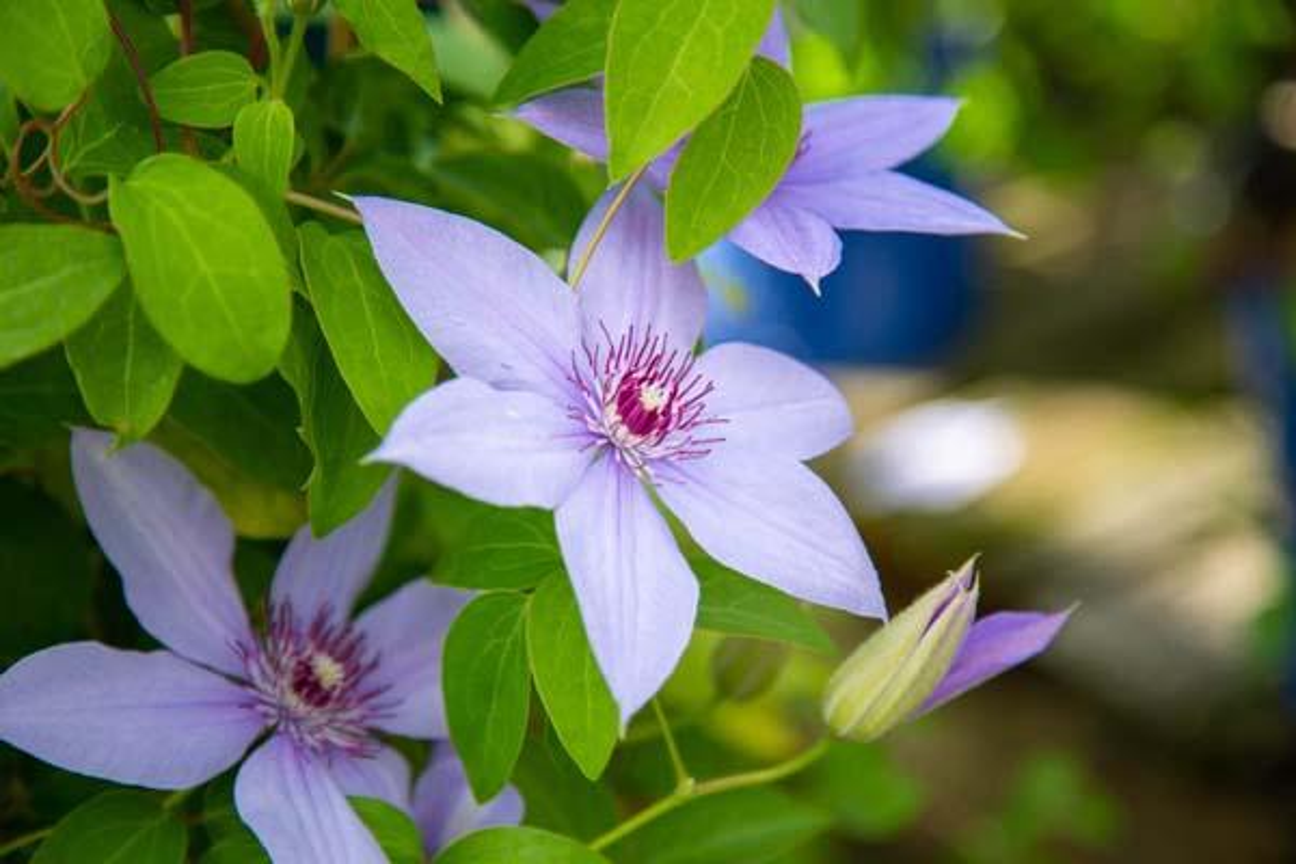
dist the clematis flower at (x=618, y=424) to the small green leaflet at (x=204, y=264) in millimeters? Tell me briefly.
Around 98 millimetres.

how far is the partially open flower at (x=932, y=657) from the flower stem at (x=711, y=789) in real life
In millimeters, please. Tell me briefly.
Roughly 65 millimetres in a straight line.

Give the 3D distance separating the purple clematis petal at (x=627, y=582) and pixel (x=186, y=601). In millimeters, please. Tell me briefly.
That's roughly 117 millimetres.

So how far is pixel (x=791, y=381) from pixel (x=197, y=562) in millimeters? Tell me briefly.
~136 millimetres

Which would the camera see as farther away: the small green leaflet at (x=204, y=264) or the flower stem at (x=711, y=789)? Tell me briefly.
The flower stem lies farther out.

